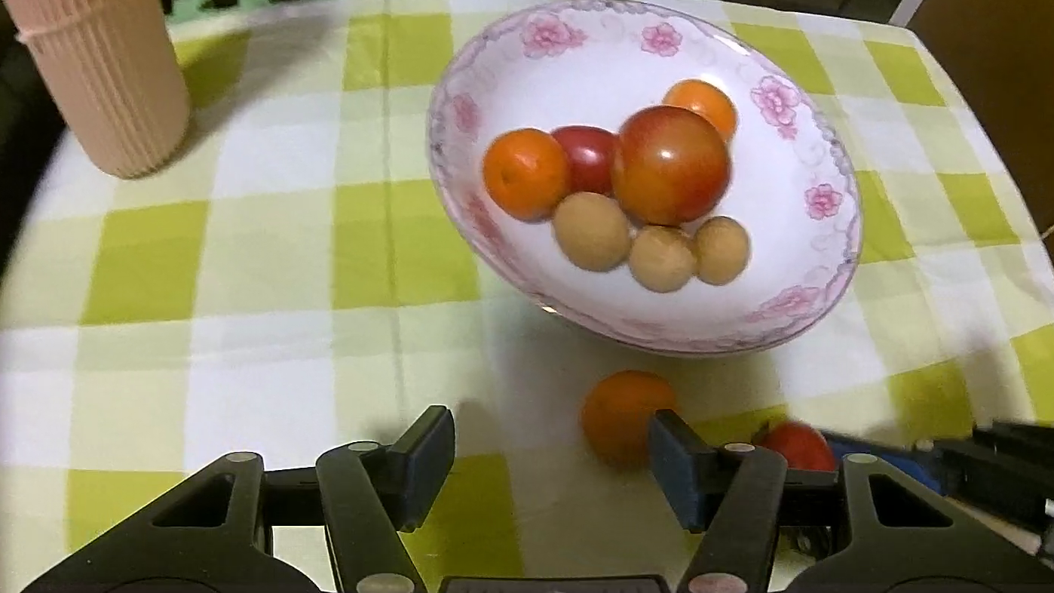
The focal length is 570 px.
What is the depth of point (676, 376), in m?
0.203
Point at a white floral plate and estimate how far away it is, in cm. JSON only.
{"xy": [579, 62], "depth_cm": 24.9}
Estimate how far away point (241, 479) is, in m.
0.080
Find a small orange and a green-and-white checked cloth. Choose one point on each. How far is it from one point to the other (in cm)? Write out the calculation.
Small orange: pixel (525, 167), depth ≈ 19.1 cm
Green-and-white checked cloth: pixel (282, 296), depth ≈ 18.8 cm
Gap in the image plane ≈ 9.9 cm
Depth gap = 19.1 - 18.8 = 0.3 cm
Straight-line distance = sqrt(gap in the image plane^2 + depth gap^2) = sqrt(9.9^2 + 0.3^2) = 9.9 cm
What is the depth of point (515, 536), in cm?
16.7
